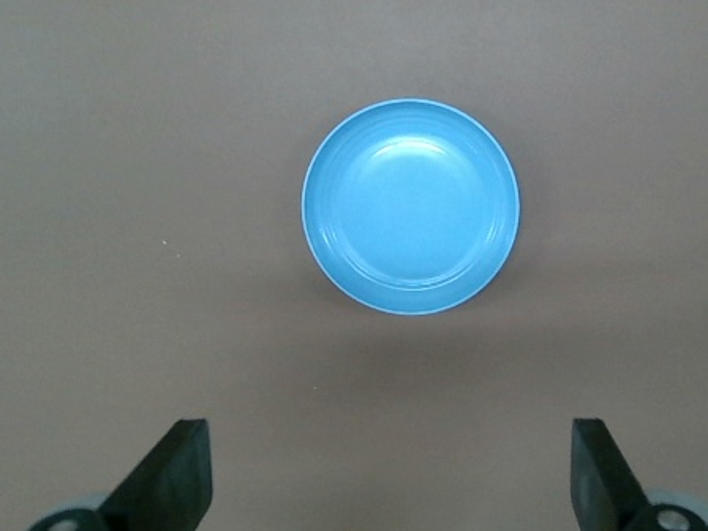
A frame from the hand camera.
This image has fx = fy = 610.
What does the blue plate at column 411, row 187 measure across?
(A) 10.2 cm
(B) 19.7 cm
(B) 19.7 cm

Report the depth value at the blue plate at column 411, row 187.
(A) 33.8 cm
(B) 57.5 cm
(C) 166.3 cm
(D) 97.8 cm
(B) 57.5 cm

